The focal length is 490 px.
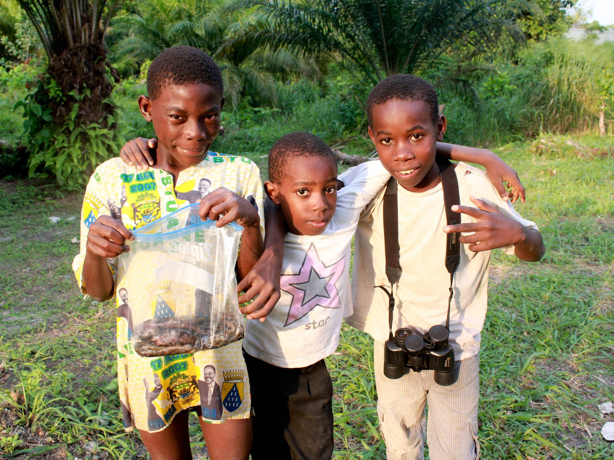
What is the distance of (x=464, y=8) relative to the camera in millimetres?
7167

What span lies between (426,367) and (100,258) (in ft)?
3.47

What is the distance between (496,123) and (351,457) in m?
7.66

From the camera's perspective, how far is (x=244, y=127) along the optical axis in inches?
435

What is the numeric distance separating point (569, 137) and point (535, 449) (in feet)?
23.2

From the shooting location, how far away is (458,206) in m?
1.39

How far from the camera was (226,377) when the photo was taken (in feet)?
4.77

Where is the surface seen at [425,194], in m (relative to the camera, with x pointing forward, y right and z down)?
(1.63, 0.40, -0.12)

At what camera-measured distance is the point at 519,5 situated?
8.34 m

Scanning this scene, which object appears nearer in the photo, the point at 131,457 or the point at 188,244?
the point at 188,244

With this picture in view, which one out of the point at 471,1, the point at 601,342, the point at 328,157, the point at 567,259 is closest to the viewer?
the point at 328,157

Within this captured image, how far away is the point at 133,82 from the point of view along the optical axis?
43.0 feet

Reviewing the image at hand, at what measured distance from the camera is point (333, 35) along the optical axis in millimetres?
7649

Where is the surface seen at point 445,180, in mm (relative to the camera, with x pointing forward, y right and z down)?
(1602, 453, -162)

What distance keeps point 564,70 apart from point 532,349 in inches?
297

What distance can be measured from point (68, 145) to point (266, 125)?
568cm

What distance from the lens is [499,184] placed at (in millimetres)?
1542

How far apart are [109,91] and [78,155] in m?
0.87

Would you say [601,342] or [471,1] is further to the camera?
[471,1]

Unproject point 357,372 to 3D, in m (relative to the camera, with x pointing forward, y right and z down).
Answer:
(2.66, 0.28, 0.78)

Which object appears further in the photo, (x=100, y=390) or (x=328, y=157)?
(x=100, y=390)

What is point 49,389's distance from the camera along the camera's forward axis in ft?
7.87

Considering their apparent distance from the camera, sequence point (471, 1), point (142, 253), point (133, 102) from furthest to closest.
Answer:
point (133, 102) > point (471, 1) > point (142, 253)
